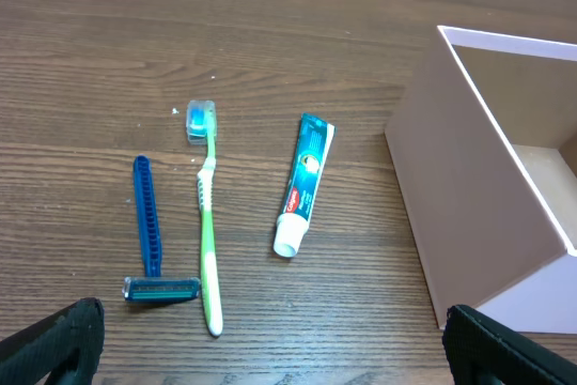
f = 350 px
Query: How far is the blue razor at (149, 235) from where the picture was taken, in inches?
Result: 8.6 inches
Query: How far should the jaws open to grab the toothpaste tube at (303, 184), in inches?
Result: 0.8 inches
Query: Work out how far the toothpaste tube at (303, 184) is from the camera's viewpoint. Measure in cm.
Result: 24.8 centimetres
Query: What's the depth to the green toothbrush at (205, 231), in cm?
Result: 23.0 centimetres
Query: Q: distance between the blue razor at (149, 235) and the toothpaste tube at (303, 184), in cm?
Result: 10.9 centimetres
